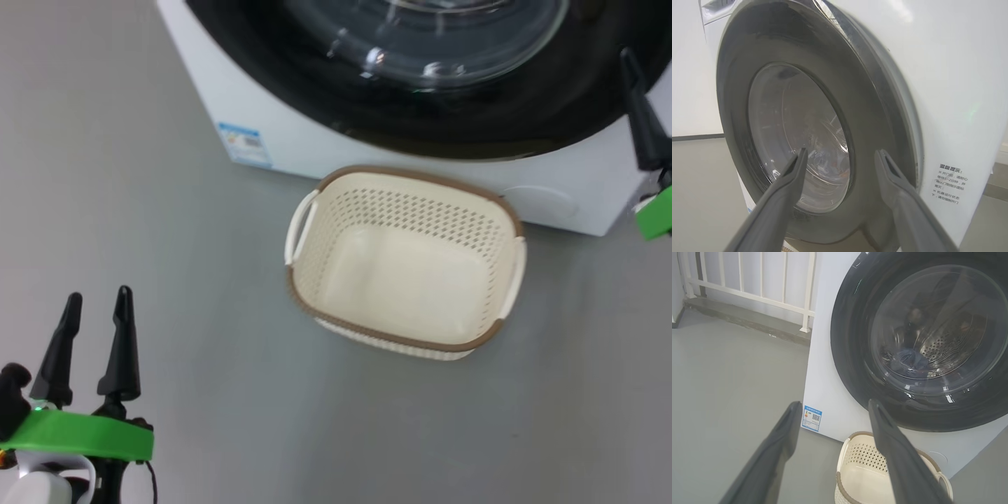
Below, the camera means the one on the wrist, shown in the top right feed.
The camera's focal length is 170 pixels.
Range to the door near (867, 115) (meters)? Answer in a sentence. The door near (867, 115) lies at roughly 0.185 m from the camera.
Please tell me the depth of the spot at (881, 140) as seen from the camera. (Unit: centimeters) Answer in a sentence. From the viewpoint of this photo, the spot at (881, 140) is 18.0 cm away.
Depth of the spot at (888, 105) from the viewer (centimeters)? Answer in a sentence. In camera coordinates, the spot at (888, 105) has a depth of 16.6 cm.
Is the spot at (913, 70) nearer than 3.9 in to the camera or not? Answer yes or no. No
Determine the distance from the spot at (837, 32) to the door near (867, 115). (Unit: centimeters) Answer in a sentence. A straight line from the spot at (837, 32) to the door near (867, 115) would be 8.7 cm long.
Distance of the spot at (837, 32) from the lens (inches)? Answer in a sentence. The distance from the camera to the spot at (837, 32) is 6.8 in.
